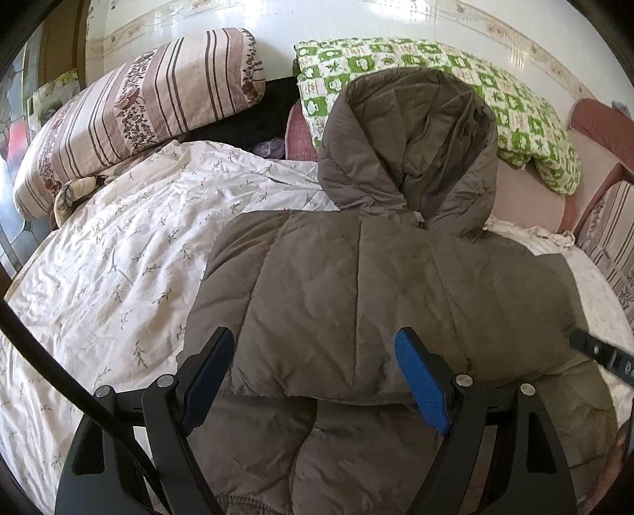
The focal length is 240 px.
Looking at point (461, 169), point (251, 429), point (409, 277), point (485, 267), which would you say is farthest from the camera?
point (461, 169)

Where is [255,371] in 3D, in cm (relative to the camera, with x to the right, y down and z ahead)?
(-3.5, 6.3, 13.2)

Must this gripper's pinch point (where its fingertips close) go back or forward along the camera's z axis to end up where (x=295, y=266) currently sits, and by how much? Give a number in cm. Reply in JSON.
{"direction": "forward", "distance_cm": 4.9}

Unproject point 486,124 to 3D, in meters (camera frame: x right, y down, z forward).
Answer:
(0.253, -0.209, 0.249)

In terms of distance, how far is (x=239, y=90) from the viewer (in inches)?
14.27

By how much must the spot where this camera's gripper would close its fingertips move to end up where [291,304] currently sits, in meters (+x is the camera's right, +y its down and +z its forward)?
(-0.015, -0.010, 0.026)

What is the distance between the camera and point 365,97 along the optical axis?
248 millimetres

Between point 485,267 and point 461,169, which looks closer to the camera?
point 485,267

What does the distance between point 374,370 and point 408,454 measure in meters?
0.069

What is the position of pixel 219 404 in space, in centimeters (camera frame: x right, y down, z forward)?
(-6.3, 9.1, 13.3)

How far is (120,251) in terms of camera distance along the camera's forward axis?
268mm

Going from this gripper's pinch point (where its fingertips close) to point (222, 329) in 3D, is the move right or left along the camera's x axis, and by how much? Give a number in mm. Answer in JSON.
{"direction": "left", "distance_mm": 43}

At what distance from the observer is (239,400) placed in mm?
137

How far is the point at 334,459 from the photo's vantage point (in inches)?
4.48

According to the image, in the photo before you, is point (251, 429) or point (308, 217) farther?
point (308, 217)

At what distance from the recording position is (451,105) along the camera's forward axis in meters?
0.242

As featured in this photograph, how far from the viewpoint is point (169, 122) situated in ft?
1.176

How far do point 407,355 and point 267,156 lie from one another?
1.565 feet

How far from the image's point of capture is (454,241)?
0.222 metres

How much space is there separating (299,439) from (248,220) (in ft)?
0.625

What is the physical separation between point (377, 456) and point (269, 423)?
72mm

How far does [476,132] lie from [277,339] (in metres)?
0.382

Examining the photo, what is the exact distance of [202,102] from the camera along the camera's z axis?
1.161 ft

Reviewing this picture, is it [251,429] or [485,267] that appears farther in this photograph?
[485,267]

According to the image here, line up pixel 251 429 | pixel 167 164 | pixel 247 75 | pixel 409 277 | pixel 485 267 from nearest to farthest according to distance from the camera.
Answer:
pixel 251 429, pixel 409 277, pixel 485 267, pixel 247 75, pixel 167 164

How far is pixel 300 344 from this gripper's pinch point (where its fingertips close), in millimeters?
17

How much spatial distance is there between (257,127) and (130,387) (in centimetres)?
51.6
